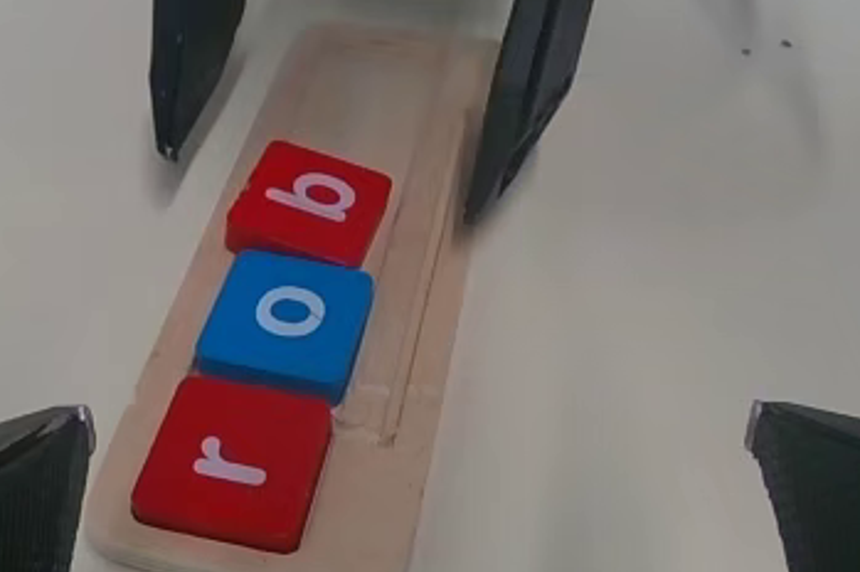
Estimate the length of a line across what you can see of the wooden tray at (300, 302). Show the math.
Physical size ≈ 5.9 cm
Edge pixels: (186, 278), (454, 335)
Size in pixels = sqrt((454 - 186)^2 + (335 - 278)^2) = 274 px
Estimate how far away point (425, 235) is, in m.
0.220
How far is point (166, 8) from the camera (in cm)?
22.4
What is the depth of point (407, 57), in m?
0.264
